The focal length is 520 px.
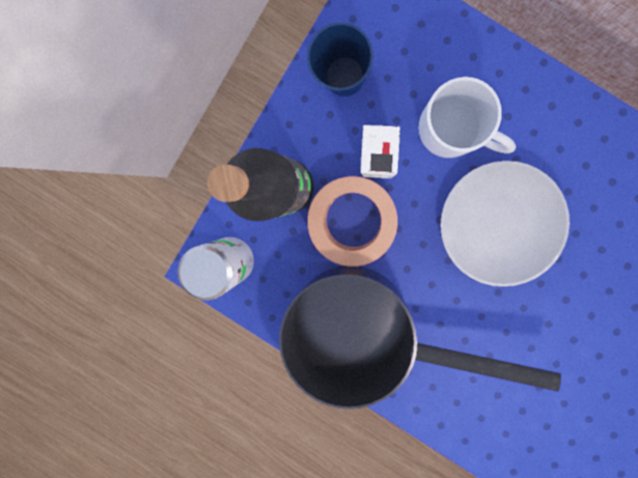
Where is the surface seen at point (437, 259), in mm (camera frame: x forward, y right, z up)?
(707, 163, -29)

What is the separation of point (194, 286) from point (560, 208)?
47.1 centimetres

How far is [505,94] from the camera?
0.68 m

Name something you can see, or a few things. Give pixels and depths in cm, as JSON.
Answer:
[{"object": "pot", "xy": [369, 342], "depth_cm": 72.4}, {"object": "can", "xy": [215, 268], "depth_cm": 61.5}, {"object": "bowl", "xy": [504, 223], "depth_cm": 68.9}]

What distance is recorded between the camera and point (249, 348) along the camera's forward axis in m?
1.48

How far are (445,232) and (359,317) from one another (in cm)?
16.9

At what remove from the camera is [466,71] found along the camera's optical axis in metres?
0.68

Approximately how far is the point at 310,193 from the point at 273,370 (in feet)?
2.98

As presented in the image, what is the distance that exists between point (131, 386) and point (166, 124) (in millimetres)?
779

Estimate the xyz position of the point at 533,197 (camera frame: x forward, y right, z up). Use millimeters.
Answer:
(677, 284, 55)

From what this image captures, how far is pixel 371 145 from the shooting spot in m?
0.53

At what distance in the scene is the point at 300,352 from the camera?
723 mm

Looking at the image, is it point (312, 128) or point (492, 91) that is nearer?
point (492, 91)

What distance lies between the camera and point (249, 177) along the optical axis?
0.45m

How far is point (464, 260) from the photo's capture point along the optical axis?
2.239 ft

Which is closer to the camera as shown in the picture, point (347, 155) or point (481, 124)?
point (481, 124)

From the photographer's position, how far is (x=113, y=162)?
112.9 centimetres
